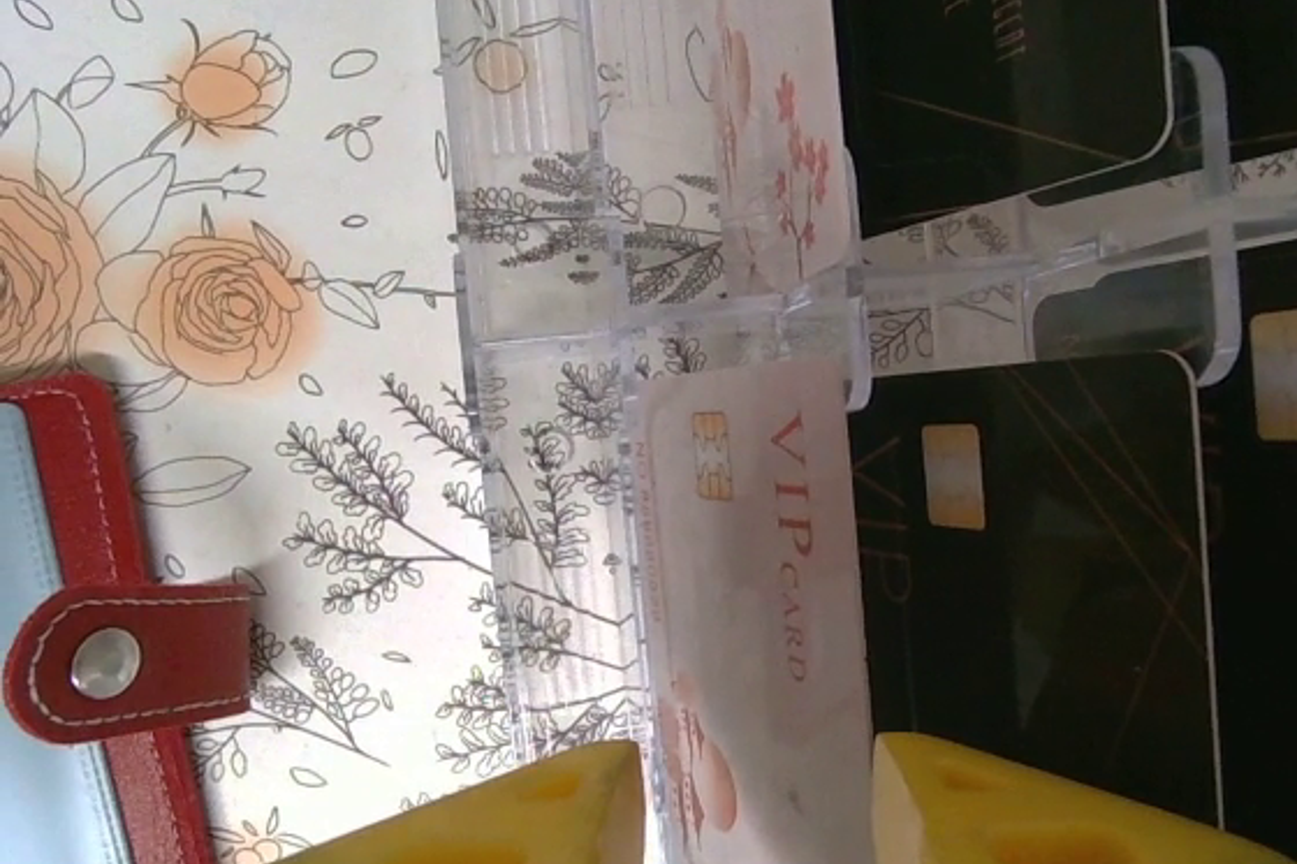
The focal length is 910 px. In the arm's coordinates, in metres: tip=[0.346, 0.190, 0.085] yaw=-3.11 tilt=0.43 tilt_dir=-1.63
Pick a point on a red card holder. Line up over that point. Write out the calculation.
Red card holder: pixel (188, 631)
Going straight down, the gripper lands at: (738, 629)
Error right in the image ≈ -0.086 m
Error up in the image ≈ 0.008 m
Image right, in the arm's axes = (cos(yaw), sin(yaw)) = (cos(-3.11), sin(-3.11)) = (-1.000, -0.032)
Image up, in the arm's axes = (-sin(yaw), cos(yaw)) = (0.032, -1.000)
Move = error right × image right + error up × image up = -0.086 × (-1.000, -0.032) + 0.008 × (0.032, -1.000) = (0.086, -0.005) m
Goal = tip + move = (0.346, 0.190) + (0.086, -0.005) = (0.432, 0.185) m
Distance to move = √(0.086² + (-0.005)²) = 0.086 m
Lined up already (within 0.02 m)? 0.086 ≥ 0.02, so no
